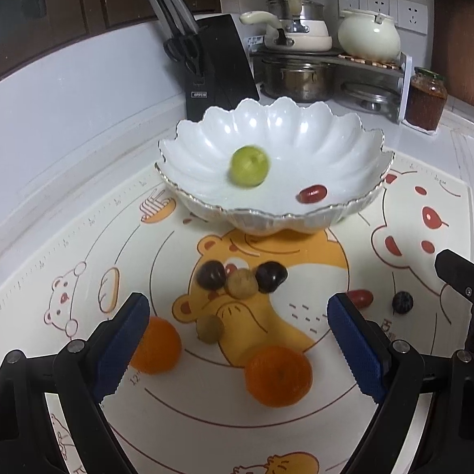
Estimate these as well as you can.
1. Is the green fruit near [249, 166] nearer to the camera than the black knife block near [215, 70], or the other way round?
The green fruit.
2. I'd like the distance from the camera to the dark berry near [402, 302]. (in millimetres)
Approx. 174 mm.
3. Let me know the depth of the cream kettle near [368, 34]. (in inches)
Approx. 14 in.
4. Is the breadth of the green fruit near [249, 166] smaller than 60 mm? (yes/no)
Yes.
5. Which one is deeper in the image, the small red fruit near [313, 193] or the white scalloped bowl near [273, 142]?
The white scalloped bowl.
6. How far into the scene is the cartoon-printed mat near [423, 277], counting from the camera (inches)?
Approx. 8 in.
